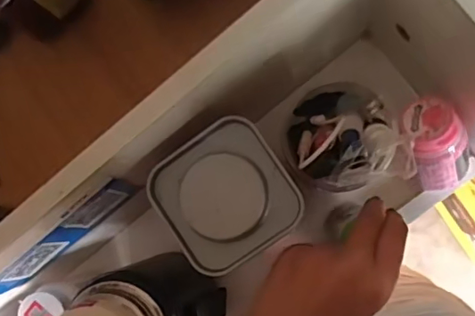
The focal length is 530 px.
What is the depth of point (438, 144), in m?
0.389
